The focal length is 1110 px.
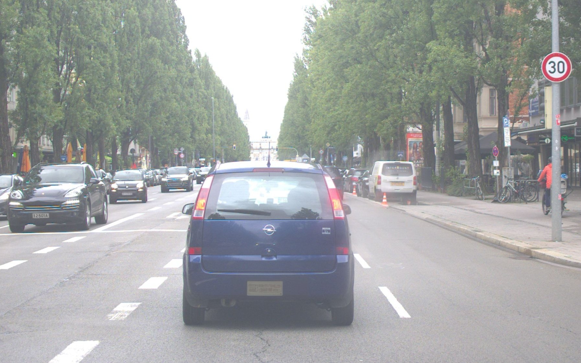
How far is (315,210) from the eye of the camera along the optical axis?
1016 cm

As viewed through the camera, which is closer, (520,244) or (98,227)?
(520,244)

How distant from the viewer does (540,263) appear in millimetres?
18707

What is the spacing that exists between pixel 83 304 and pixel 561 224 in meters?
18.4

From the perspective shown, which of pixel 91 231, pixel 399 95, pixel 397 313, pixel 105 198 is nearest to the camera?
pixel 397 313

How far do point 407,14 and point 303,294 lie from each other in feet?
176

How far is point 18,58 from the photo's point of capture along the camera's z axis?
222 ft

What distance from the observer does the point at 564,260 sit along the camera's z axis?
18369 millimetres

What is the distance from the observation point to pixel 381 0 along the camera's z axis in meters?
71.6

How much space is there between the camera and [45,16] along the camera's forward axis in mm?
70351

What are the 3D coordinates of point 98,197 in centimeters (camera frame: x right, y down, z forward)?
(-470, 40, 2713)

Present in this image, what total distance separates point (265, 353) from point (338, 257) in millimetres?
1163

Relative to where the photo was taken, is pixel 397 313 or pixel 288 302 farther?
pixel 397 313

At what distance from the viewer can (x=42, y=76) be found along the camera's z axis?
68.3 metres

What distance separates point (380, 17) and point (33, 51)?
68.9 feet

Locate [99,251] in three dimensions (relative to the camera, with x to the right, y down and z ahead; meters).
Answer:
(-3.49, 1.27, 20.21)

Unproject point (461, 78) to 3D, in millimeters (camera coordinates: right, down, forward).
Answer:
(7308, -4349, 47239)

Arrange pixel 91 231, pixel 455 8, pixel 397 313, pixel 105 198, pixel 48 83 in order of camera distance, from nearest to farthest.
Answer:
pixel 397 313, pixel 91 231, pixel 105 198, pixel 455 8, pixel 48 83

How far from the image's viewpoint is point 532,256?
20.4 metres

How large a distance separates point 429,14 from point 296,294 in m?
52.8

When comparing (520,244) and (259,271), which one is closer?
(259,271)

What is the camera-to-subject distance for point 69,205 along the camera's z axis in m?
27.0

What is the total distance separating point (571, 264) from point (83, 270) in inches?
305
